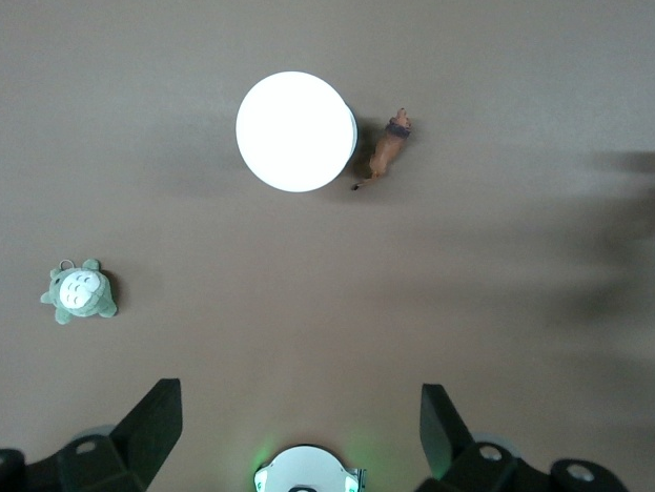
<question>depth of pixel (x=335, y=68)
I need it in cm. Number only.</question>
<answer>59.7</answer>
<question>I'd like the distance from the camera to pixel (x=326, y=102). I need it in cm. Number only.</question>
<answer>40.0</answer>
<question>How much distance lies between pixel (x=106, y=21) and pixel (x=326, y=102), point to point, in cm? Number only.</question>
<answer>41.9</answer>
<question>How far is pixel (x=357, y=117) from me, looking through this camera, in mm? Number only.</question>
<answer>610</answer>
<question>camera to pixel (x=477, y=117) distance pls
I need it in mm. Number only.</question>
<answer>604</answer>
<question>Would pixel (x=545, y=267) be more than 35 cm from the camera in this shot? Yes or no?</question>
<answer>Yes</answer>
